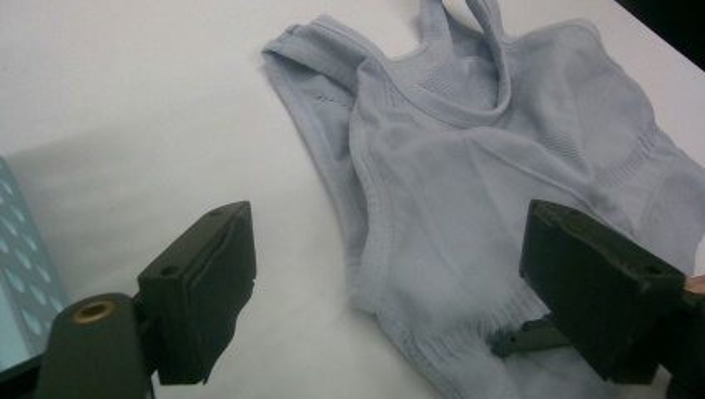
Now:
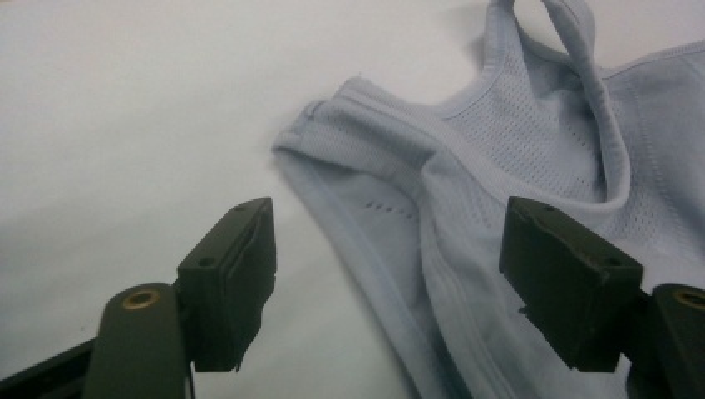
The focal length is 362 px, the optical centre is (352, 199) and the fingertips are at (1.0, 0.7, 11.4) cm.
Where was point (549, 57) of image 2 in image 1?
[471, 35]
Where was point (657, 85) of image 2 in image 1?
[536, 46]
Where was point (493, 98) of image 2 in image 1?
[426, 55]
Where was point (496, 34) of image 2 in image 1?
[429, 14]
